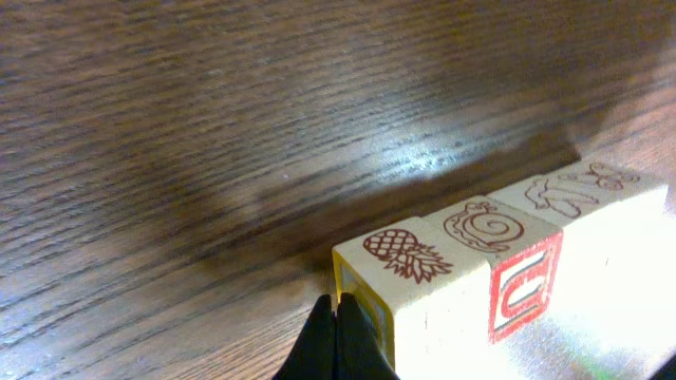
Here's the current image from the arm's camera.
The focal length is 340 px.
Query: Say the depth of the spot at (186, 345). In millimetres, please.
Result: Depth: 88 mm.
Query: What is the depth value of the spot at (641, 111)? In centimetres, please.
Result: Its depth is about 15.8 cm.
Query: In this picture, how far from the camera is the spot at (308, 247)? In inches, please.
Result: That's 3.8 in.
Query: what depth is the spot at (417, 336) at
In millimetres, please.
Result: Its depth is about 80 mm.
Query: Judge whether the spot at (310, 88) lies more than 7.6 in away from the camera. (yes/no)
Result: no
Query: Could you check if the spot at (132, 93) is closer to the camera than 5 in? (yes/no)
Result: yes
